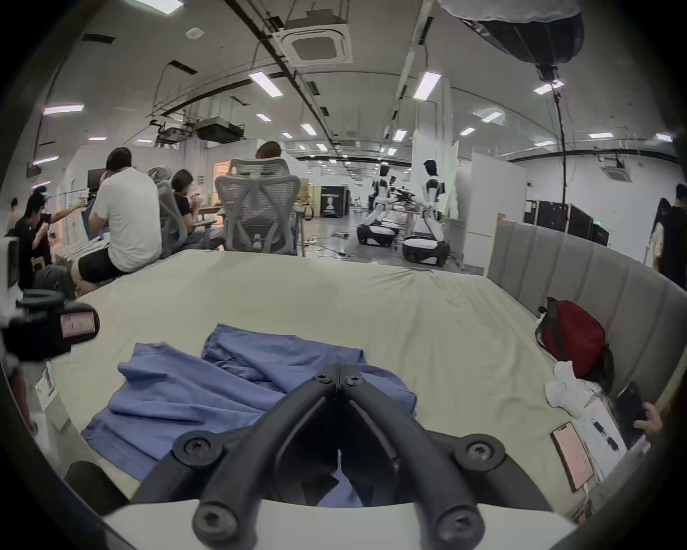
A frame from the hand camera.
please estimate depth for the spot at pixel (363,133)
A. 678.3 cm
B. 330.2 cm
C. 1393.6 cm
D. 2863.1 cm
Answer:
A
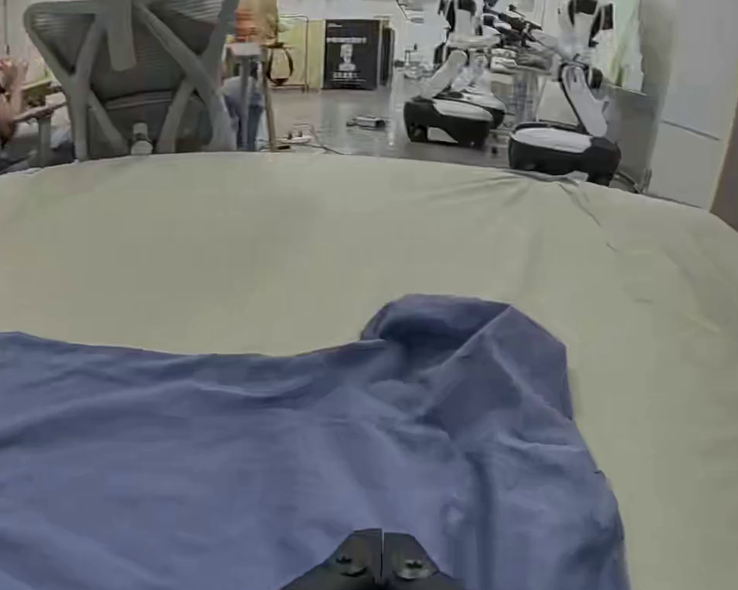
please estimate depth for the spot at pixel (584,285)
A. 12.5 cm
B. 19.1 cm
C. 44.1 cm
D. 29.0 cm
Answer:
C
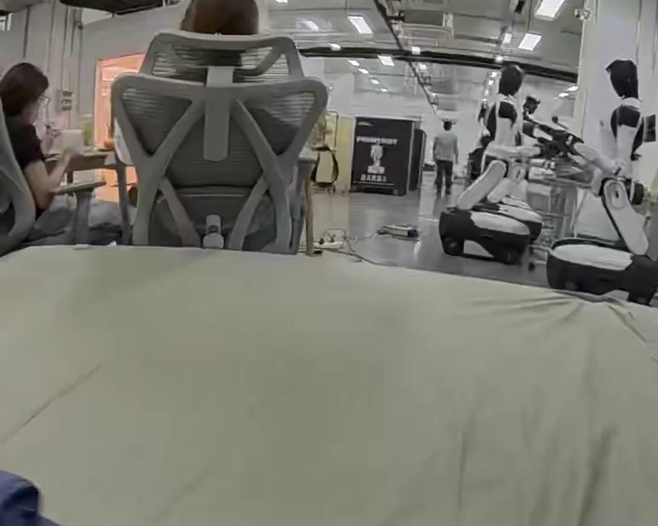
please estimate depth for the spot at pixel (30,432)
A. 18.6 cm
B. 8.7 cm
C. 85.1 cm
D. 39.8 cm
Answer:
D
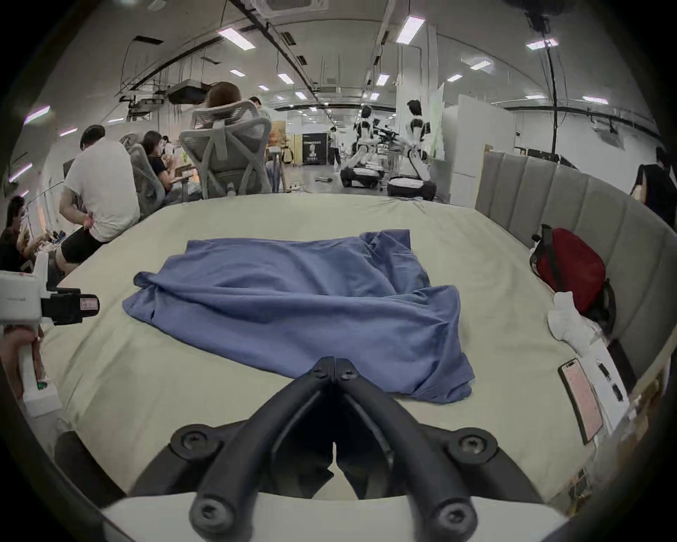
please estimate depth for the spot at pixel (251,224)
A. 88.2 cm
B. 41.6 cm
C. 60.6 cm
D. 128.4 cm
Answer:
C
